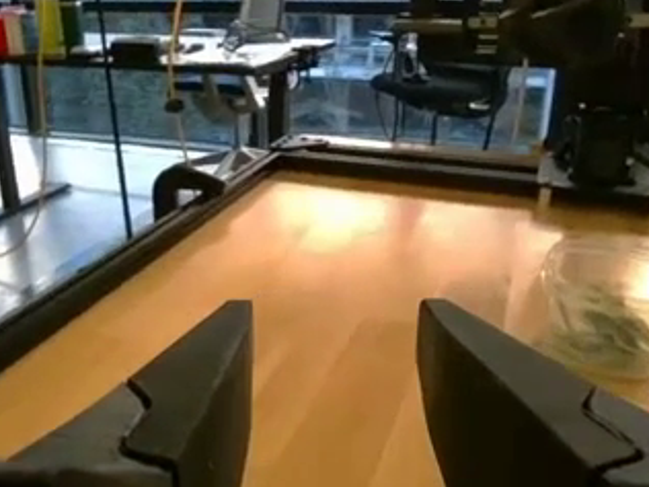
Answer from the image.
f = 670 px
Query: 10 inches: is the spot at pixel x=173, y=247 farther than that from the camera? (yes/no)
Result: yes
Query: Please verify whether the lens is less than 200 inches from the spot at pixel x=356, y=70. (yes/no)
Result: yes
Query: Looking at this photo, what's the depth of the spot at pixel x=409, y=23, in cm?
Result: 110.4 centimetres
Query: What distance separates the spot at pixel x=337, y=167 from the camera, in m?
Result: 0.826 metres
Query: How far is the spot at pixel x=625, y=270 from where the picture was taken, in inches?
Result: 18.8 inches
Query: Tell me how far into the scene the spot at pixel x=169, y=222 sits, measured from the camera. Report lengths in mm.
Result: 633 millimetres
